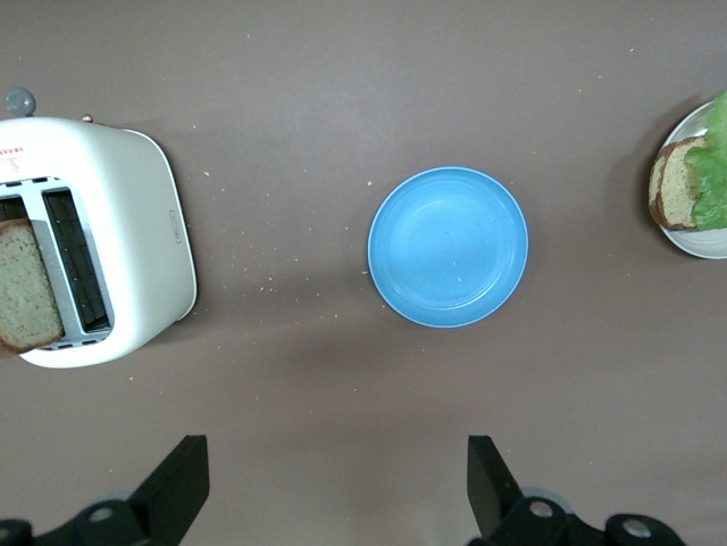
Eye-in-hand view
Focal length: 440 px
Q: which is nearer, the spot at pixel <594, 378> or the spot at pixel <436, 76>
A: spot at pixel <436, 76>
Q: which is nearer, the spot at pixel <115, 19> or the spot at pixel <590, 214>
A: spot at pixel <115, 19>
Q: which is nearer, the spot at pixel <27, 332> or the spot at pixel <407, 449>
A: spot at pixel <27, 332>
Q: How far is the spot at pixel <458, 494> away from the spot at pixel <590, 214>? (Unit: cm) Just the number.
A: 43
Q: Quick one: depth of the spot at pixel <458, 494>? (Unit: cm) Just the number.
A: 64
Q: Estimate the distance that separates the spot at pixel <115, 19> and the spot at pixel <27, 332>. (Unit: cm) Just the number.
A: 36
